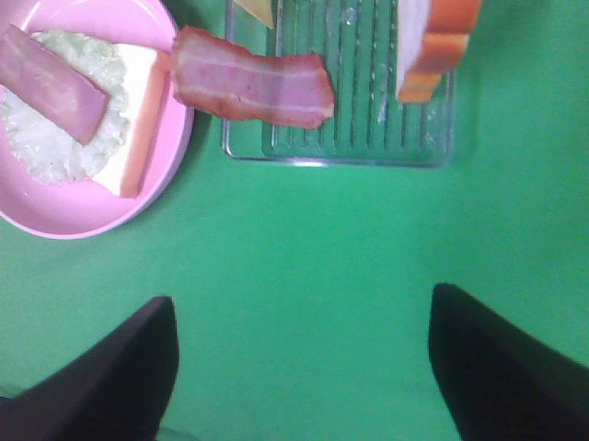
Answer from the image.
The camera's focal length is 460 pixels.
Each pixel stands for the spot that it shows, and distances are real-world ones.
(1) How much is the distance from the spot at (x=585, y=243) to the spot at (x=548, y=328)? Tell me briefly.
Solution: 53 mm
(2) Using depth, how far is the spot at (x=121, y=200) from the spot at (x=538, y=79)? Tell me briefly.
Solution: Roughly 292 mm in a straight line.
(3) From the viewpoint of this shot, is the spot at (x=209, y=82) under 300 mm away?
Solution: yes
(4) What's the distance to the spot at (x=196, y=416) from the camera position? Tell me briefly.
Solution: Somewhere near 338 mm.
